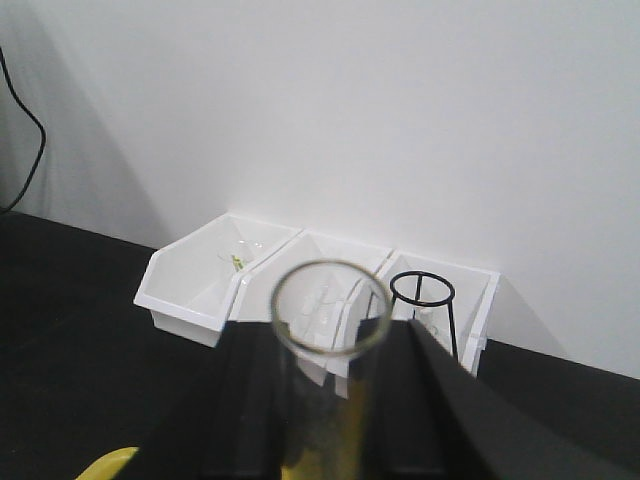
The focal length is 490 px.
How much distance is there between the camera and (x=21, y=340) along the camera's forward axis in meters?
0.723

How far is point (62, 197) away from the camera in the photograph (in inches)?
42.34

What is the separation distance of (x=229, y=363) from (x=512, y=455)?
54 mm

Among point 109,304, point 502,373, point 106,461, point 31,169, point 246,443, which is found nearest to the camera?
point 246,443

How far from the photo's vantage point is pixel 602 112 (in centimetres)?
58.8

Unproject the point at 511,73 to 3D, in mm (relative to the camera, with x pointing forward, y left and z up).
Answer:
(614, -236, 185)

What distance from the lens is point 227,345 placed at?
106 mm

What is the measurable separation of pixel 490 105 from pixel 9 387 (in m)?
0.711

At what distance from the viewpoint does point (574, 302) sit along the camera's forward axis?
67.9 cm

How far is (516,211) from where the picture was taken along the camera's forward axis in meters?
0.670

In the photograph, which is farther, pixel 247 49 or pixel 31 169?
pixel 31 169

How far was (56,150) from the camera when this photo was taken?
1.030 meters

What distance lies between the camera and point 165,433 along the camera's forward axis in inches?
3.17

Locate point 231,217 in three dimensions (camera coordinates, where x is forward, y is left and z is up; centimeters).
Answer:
(87.8, 15.7, 1.0)

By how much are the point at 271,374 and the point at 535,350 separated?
728mm

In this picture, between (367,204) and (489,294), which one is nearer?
(489,294)

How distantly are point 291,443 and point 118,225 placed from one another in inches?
40.23

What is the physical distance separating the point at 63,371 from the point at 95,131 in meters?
0.488

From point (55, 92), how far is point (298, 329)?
1.043 meters

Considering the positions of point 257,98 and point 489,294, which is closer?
point 489,294

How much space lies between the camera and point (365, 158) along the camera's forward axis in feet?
2.420

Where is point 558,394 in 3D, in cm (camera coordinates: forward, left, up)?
(64.6, -30.9, -22.2)

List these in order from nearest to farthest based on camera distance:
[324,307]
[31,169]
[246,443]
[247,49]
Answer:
[246,443], [324,307], [247,49], [31,169]
